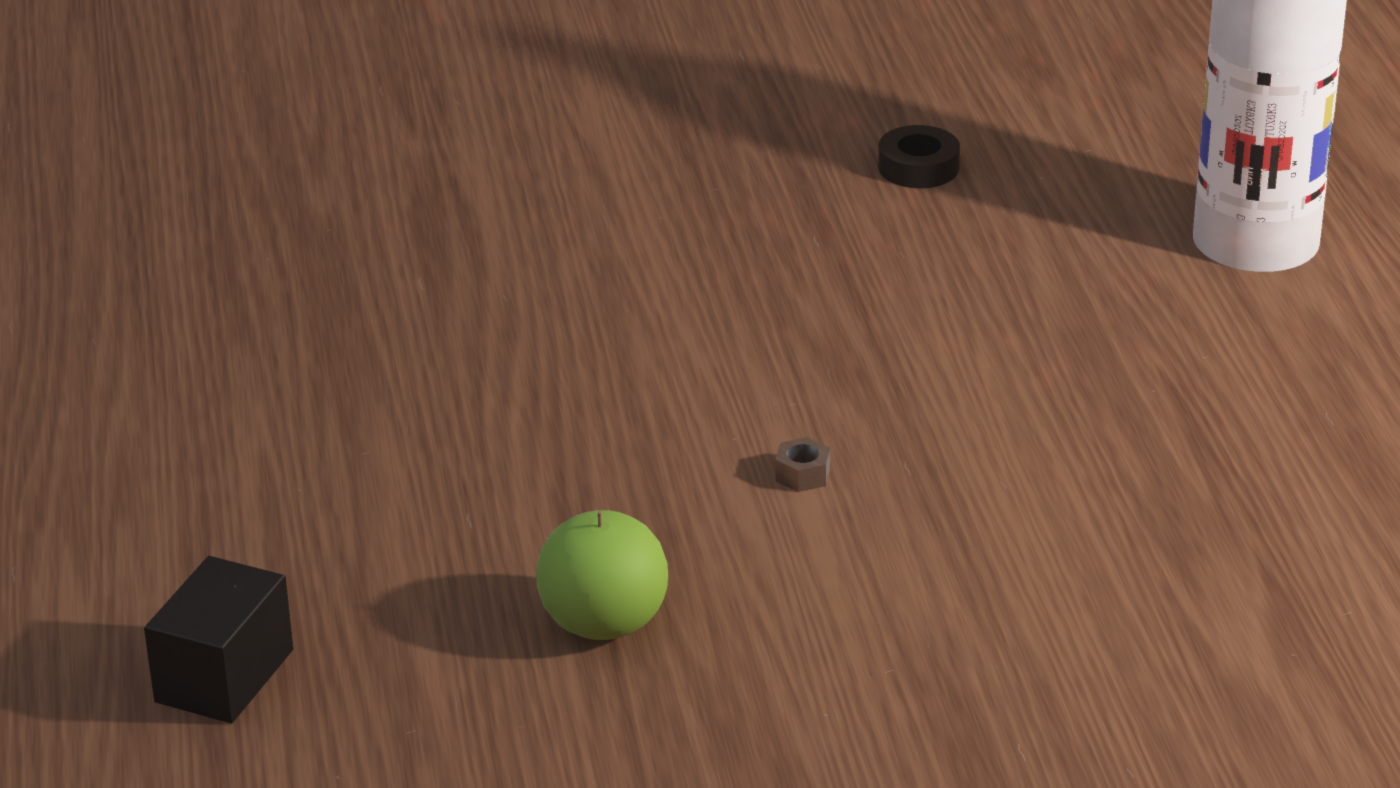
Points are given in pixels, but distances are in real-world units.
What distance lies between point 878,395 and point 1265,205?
31.1cm

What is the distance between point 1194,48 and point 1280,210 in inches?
12.90

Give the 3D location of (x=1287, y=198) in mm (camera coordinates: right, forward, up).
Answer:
(400, 2210, 133)

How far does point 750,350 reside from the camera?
7.118 feet

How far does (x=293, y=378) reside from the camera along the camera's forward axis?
7.052 feet

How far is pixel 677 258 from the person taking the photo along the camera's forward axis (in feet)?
7.437

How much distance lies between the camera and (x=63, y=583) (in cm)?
196.9

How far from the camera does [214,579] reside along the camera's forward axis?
1.877 m

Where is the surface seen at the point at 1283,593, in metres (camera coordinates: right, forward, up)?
(0.349, 1.944, -0.119)

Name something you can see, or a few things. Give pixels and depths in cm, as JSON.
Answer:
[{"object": "box", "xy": [219, 639], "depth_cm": 183.1}]

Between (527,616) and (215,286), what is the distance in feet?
1.438

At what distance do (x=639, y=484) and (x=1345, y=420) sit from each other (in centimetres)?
45.8

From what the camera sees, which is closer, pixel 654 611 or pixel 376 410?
pixel 654 611

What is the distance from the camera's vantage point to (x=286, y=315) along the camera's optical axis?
2.213m

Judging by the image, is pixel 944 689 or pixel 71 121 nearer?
pixel 944 689

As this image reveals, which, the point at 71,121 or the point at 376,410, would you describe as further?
the point at 71,121

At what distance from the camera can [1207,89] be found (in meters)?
2.205

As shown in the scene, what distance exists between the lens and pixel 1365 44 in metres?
2.511
